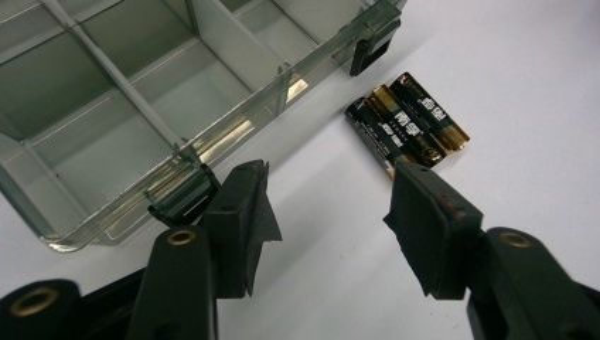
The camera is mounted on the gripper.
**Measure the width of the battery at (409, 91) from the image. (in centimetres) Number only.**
1.1

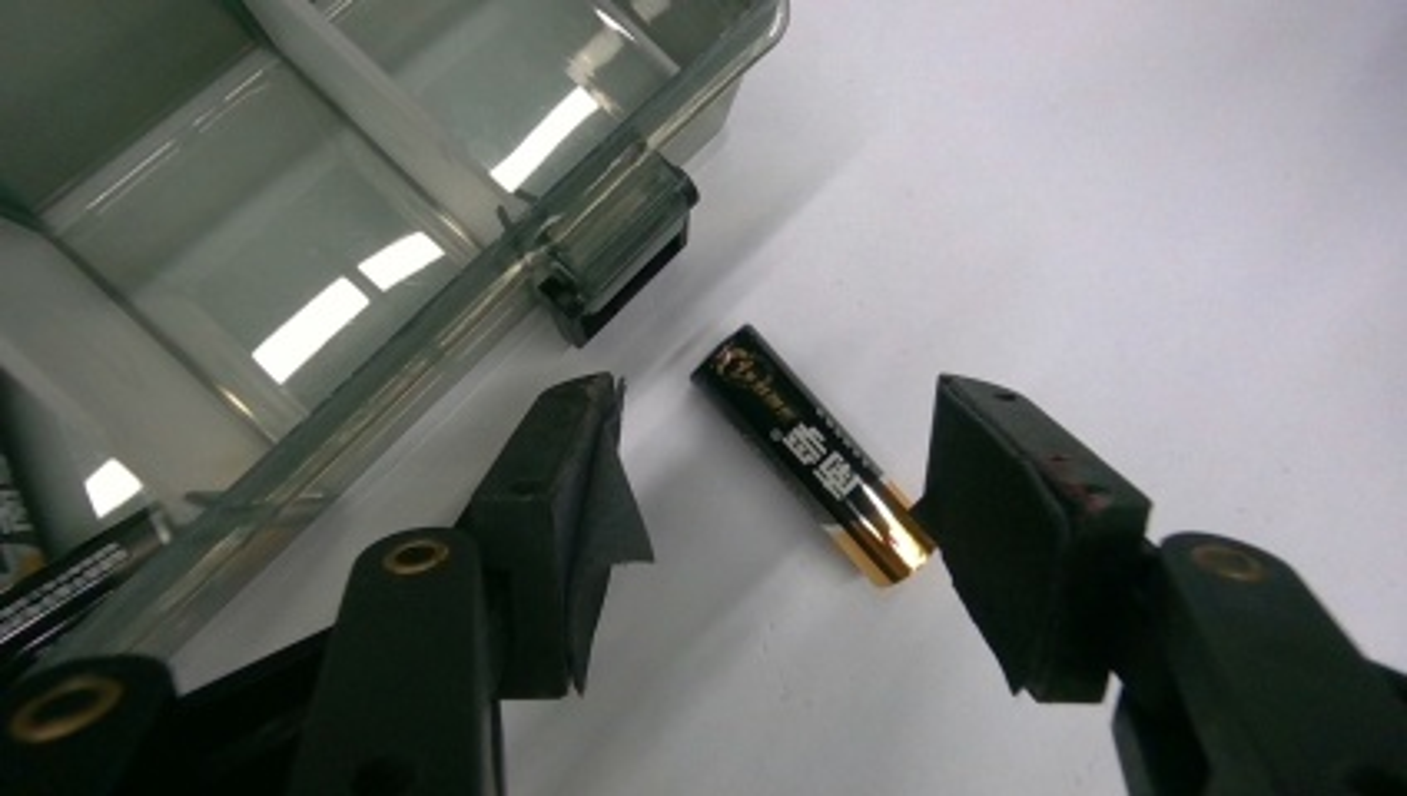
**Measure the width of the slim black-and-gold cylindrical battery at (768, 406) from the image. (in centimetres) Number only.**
1.1

